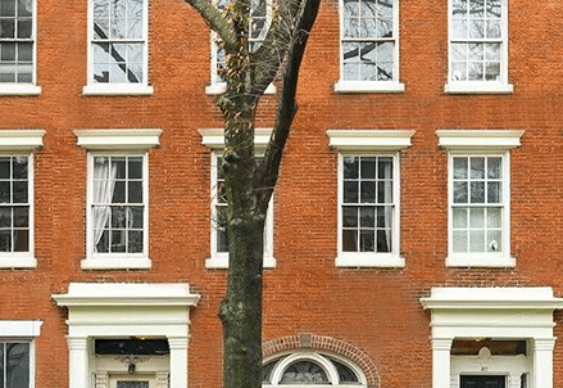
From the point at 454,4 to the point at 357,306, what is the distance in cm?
548

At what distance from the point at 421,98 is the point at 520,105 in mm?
1696

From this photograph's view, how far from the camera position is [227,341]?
1599 cm

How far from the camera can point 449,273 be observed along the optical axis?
22598mm

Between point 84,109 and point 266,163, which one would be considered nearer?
point 266,163

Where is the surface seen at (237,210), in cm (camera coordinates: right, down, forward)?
(-53, 19, 1601)

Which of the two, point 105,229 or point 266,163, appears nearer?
point 266,163

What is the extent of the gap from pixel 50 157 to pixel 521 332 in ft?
27.9

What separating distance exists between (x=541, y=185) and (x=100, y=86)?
7.73 m

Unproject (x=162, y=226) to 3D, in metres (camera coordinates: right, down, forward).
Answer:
(-2.03, 0.56, 22.59)

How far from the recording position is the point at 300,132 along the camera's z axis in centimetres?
2271

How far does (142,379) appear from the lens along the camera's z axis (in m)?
22.9

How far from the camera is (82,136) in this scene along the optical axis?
22539 millimetres

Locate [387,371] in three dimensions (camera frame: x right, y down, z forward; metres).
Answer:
(1.80, 3.00, 22.42)

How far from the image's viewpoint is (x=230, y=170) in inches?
626

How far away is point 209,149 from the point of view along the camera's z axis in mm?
22680

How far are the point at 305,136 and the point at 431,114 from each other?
2.18 m

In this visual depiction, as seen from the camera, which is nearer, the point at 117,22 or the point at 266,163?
the point at 266,163

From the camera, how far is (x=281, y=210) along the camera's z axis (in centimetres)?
2270

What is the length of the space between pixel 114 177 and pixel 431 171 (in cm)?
543

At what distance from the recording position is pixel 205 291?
22.5m
